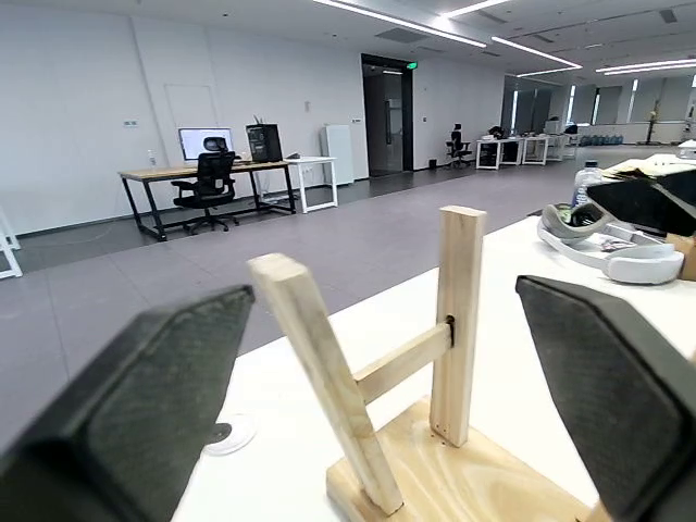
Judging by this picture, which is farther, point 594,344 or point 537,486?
point 537,486

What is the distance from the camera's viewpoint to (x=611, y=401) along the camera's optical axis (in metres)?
0.062

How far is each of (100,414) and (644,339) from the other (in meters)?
0.090

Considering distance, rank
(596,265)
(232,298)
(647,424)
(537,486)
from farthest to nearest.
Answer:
(596,265), (537,486), (232,298), (647,424)

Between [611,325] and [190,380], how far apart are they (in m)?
0.084

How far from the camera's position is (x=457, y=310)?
0.231m

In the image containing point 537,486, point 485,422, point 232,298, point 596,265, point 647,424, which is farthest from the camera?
point 596,265

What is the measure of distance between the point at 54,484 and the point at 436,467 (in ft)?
0.854

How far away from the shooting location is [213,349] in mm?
77

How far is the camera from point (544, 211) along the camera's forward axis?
77.2cm

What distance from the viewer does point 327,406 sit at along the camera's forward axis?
17.7 centimetres

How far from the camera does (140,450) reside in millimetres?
55

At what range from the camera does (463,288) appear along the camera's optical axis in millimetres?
223

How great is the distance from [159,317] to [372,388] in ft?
0.504

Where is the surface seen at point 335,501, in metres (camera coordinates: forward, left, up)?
(0.259, 0.019, -0.176)

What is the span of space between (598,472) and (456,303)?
0.545 feet

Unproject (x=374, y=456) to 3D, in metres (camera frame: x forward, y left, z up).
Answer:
(0.197, -0.009, -0.107)

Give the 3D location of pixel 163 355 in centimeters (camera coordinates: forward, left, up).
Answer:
(6.0, 3.6, -1.4)

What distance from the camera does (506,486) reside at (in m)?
0.234

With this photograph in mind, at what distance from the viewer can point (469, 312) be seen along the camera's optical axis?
227 millimetres

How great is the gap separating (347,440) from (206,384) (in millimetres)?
139

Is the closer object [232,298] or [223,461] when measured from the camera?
[232,298]
